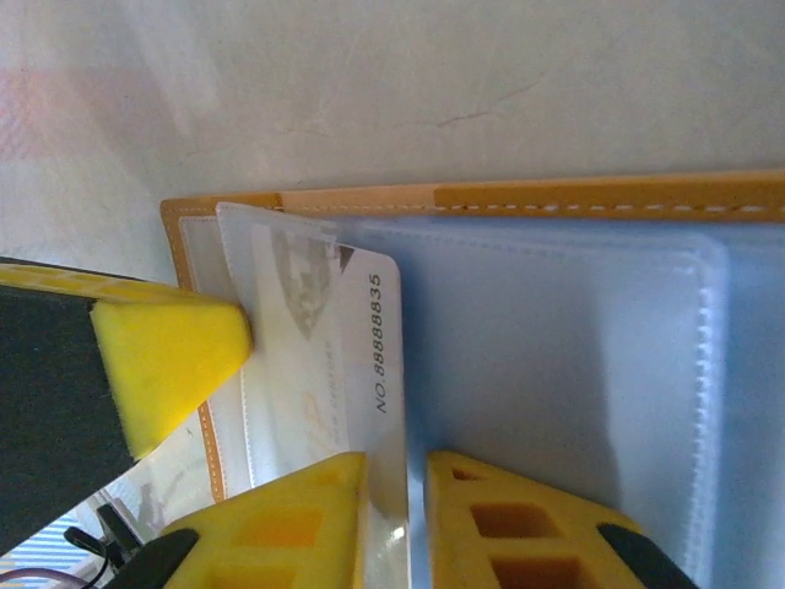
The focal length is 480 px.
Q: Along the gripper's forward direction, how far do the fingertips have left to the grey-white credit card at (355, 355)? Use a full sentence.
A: The along-axis distance from the fingertips to the grey-white credit card at (355, 355) works out to 0.008m.
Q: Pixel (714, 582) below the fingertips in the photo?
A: Yes.
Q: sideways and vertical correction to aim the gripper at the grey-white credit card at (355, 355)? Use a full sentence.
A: In the wrist camera view, aligning the jaws with the grey-white credit card at (355, 355) takes a move of 0.007m to the left and 0.023m up.
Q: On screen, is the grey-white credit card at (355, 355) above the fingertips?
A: Yes.
